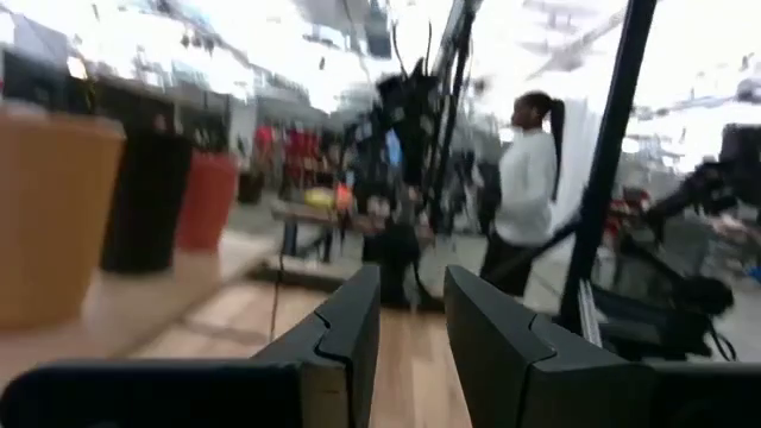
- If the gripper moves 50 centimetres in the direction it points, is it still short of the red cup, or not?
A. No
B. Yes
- A. No
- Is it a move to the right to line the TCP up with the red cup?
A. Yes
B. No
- B. No
